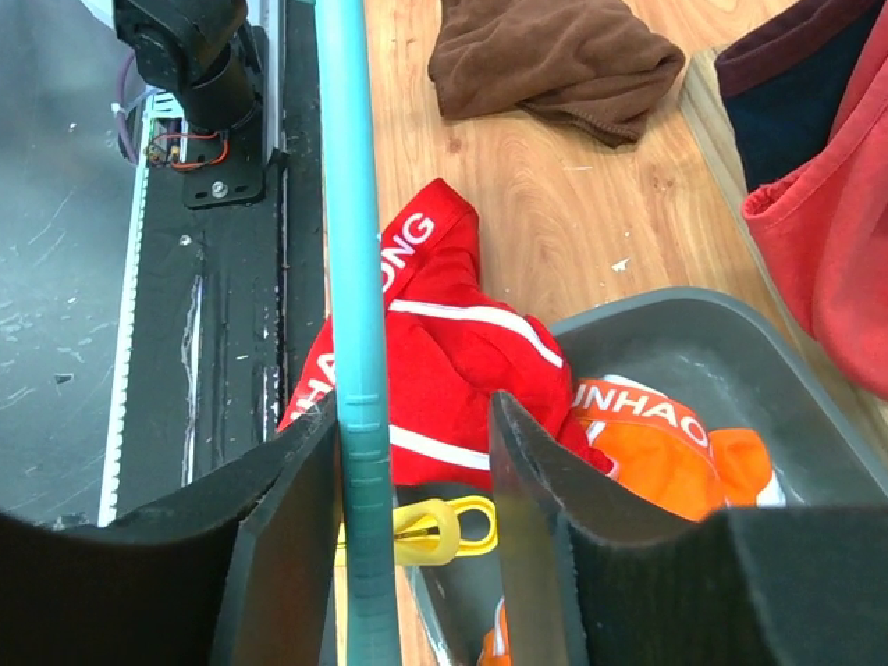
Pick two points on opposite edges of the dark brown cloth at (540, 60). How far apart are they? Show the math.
Actual size ≈ 20.3 cm
Opposite edges: (436, 43), (673, 82)
Size in pixels = √((673 − 436)² + (82 − 43)²) = 240 px
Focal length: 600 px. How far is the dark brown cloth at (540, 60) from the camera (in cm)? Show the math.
Depth = focal length × actual size / size in pixels = 600 × 20.3 / 240 = 50.8 cm
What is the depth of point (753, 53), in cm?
27.0
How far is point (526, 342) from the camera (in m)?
0.353
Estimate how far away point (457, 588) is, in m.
0.364
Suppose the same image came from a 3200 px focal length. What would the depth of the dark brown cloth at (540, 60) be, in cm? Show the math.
Depth = focal length × actual size / size in pixels = 3200 × 20.3 / 240 = 270.7 cm
